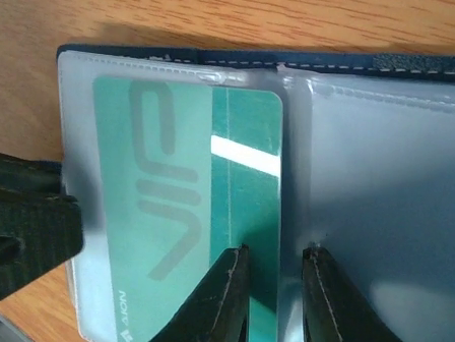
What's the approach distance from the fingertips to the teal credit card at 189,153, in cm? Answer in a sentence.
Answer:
The remaining forward travel before the fingers are even with the teal credit card is 1.1 cm.
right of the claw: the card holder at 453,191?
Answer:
yes
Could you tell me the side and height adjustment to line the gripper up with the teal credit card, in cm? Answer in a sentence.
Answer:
The planar move that aligns the end effector with the teal credit card is 2.1 cm to the left and 2.5 cm up.
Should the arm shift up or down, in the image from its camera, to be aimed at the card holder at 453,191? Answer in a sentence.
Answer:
Judging by the wrist camera, the tool tip reaches alignment with the card holder at 453,191 by moving up.
